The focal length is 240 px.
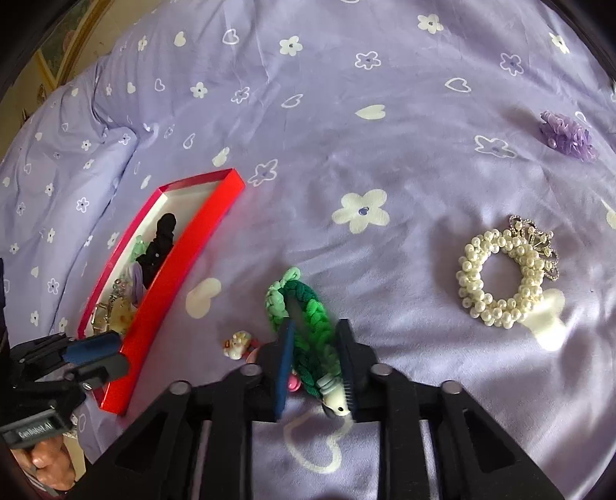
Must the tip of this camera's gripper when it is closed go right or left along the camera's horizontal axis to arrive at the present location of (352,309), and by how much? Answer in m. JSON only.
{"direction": "right", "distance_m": 0.022}

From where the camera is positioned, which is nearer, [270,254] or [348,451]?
[348,451]

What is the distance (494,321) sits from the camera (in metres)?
0.095

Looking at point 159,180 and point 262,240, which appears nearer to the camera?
point 262,240

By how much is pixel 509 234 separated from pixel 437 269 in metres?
0.057

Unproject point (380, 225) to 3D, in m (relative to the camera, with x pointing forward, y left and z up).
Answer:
(0.156, -0.046, 0.026)

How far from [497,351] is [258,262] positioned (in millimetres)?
172

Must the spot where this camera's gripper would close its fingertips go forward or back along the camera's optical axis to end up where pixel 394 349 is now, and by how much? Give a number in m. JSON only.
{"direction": "back", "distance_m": 0.018}

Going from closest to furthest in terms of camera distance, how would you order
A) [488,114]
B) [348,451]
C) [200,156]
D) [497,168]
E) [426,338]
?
[348,451], [426,338], [497,168], [488,114], [200,156]

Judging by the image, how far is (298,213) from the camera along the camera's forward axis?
19.3 centimetres

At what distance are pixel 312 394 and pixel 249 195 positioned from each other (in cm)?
20.6

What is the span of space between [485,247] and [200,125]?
20.70 inches

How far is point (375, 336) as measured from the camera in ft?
0.389

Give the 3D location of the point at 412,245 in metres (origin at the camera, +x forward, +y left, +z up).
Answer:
(0.139, -0.063, 0.012)

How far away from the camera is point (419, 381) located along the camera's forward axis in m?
0.097

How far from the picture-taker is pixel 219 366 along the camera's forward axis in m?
0.139

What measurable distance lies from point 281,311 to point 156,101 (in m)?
0.671

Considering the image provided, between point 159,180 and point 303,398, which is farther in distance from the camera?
point 159,180

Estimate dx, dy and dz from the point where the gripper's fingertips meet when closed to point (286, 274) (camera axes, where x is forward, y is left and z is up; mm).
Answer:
(22, 18, 30)

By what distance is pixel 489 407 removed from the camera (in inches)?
2.94

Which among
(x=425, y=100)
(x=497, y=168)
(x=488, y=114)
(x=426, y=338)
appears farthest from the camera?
(x=425, y=100)

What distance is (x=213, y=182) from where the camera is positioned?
0.268 meters

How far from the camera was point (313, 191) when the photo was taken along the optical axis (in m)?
0.201

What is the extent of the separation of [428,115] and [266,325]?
0.259m

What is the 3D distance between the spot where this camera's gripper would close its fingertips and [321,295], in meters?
0.023

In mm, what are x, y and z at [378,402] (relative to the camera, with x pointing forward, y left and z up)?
(66, -21, -45)

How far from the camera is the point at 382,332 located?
118 mm
